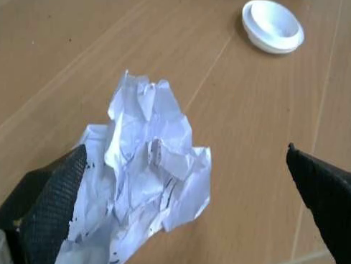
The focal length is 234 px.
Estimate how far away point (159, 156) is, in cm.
16.5
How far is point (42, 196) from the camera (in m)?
0.079
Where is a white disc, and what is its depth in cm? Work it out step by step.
Location: (272, 27)
Endpoints: (272, 1), (272, 53)
Apparent size = 53 - 1 = 52 px
True size ≈ 7.7 cm
Distance from the camera = focal length × true size / apparent size = 234 × 7.7 / 52 = 34.6 cm
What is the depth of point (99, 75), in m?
0.288
